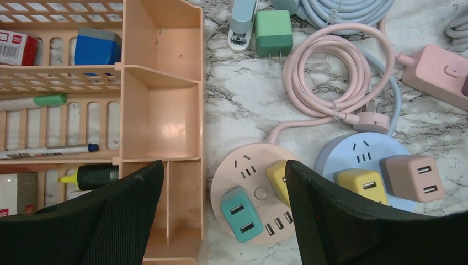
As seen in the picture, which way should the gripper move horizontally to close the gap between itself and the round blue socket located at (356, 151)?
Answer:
right
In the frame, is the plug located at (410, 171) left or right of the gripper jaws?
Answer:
right
